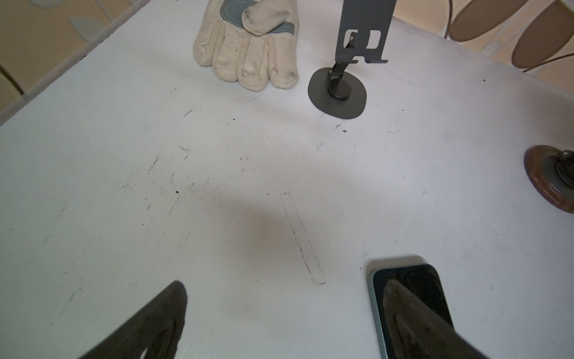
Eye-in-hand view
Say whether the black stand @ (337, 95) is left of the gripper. No
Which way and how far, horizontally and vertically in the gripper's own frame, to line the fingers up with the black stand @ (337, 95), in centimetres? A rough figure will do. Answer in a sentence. Aligning the claw with the black stand @ (337, 95) in gripper coordinates takes 7 centimetres to the right and 6 centimetres up.
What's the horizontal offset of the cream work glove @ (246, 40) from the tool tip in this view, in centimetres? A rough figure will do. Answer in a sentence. The lateral offset of the cream work glove @ (246, 40) from the gripper fingertips is 5 centimetres to the left.
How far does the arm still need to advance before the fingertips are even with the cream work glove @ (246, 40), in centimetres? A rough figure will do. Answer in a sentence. The cream work glove @ (246, 40) lies ahead of the gripper tips, along the gripper axis, by 25 centimetres.
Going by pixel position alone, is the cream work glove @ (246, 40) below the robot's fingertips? No.
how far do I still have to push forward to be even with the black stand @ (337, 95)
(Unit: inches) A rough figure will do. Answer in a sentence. The forward distance from the fingertips along the approach axis to the black stand @ (337, 95) is 9 inches.
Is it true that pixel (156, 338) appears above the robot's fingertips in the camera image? No.
